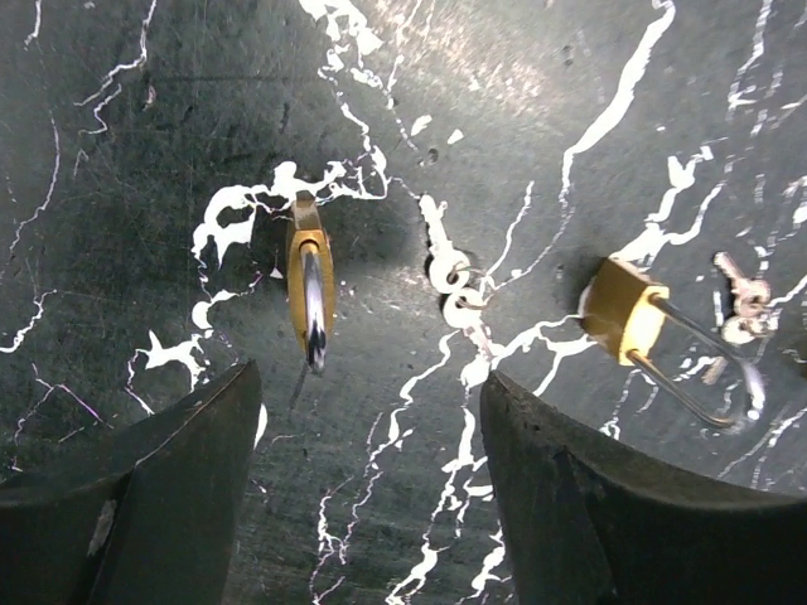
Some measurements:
### Are my finger tips less than 20 cm off from the brass padlock located at [624, 316]? Write 1 for yes and 0 for no.
1

